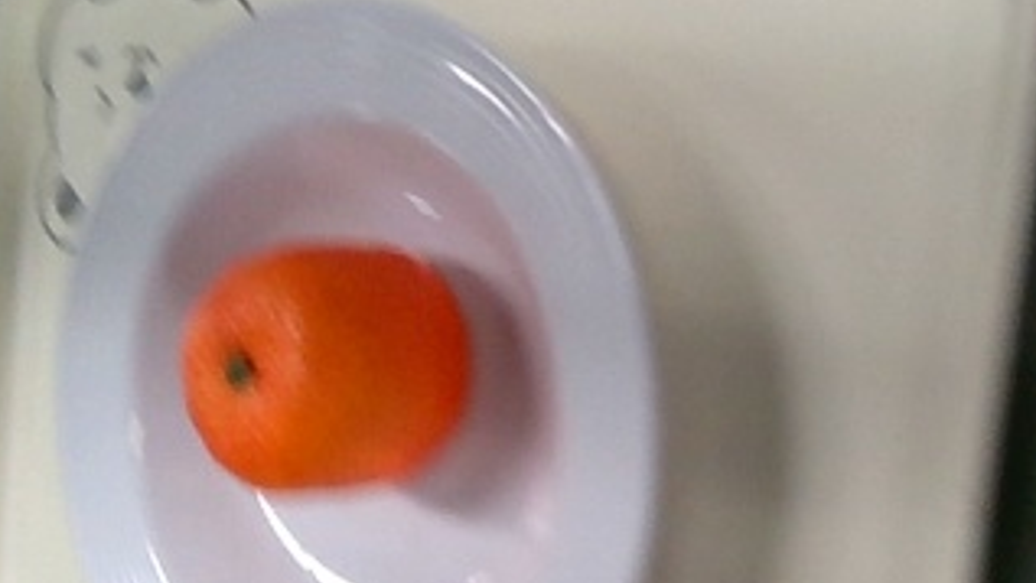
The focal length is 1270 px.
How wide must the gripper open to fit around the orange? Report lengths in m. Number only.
0.073

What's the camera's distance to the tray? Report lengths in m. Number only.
0.301

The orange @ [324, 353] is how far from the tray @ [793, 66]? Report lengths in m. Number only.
0.132

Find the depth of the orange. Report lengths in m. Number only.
0.306

